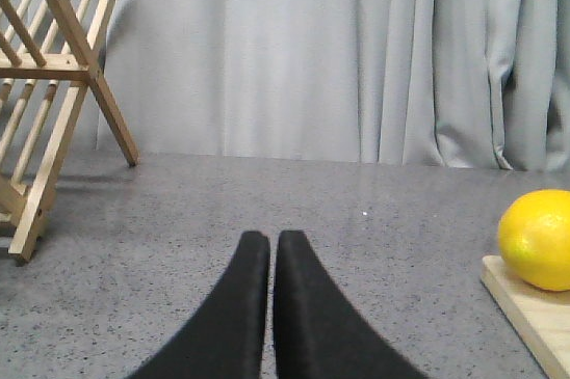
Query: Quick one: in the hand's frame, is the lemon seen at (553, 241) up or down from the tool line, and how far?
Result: 111 millimeters down
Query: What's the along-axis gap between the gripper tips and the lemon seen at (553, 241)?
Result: 175 millimeters
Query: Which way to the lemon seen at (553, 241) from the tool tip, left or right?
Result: Right
